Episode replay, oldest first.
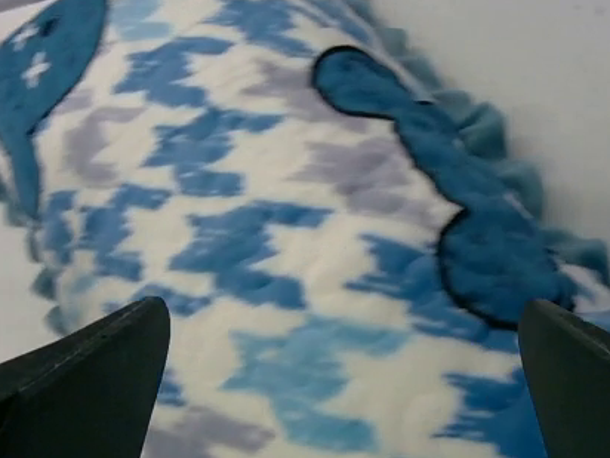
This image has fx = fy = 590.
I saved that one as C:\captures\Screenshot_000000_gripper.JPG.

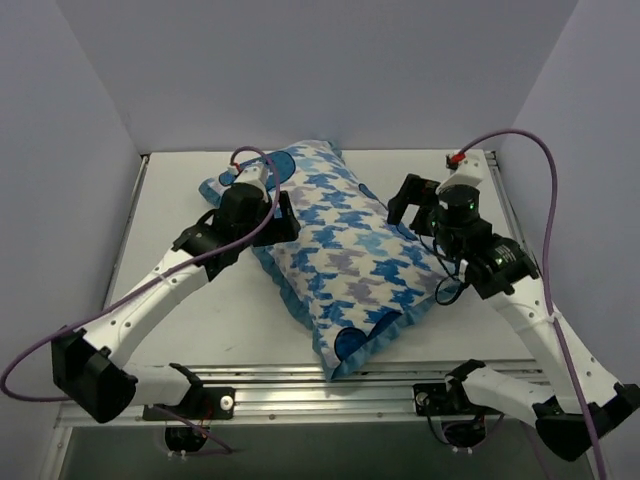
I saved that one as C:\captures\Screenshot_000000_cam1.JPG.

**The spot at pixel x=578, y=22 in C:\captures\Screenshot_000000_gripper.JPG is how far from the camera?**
Roughly 473 mm

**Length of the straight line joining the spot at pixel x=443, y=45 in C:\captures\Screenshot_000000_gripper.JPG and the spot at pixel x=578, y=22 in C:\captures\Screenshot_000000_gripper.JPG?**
Roughly 112 mm

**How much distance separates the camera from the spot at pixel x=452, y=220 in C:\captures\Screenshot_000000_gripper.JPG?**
Roughly 278 mm

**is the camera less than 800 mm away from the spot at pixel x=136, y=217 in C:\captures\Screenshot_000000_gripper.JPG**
Yep

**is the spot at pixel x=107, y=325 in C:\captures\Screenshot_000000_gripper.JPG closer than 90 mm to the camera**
Nope

